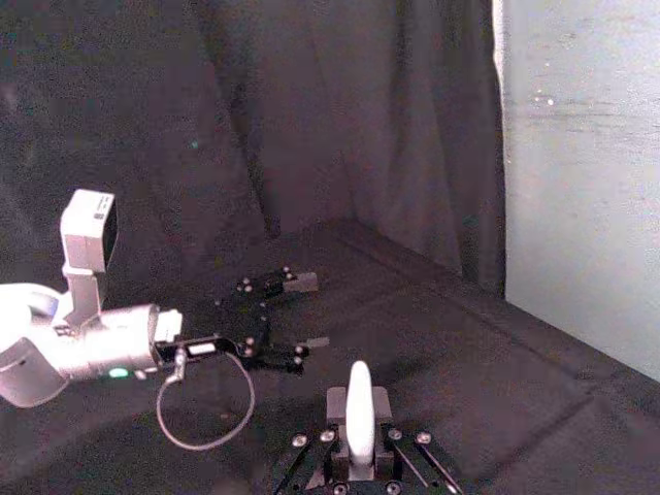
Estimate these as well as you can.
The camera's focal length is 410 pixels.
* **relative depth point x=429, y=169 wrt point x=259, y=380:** 36.7 cm
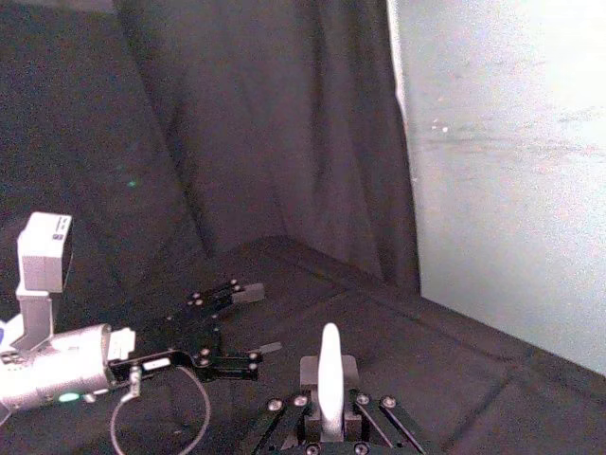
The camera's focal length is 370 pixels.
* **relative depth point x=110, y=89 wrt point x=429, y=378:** 25.2 cm
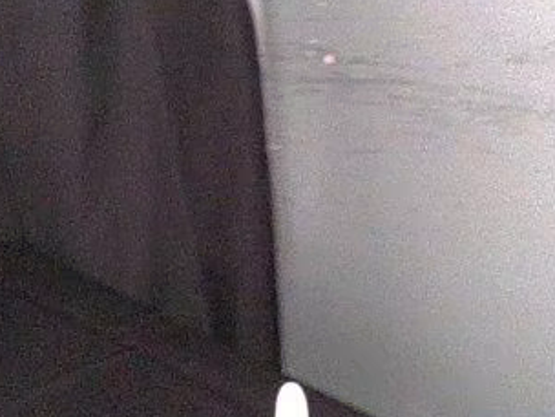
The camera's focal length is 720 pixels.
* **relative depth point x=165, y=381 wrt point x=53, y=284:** -17.6 cm
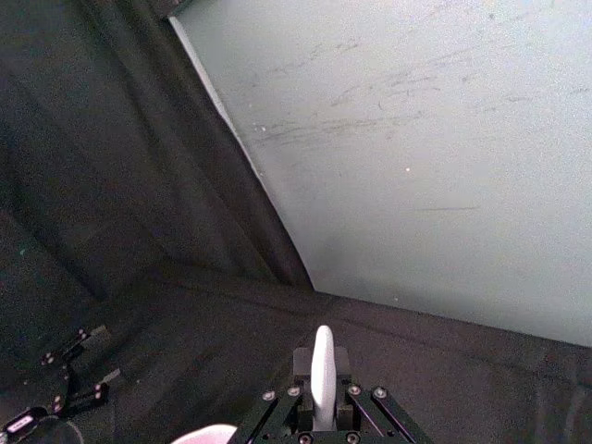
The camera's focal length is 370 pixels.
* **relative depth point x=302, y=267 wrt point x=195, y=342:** 51.0 cm
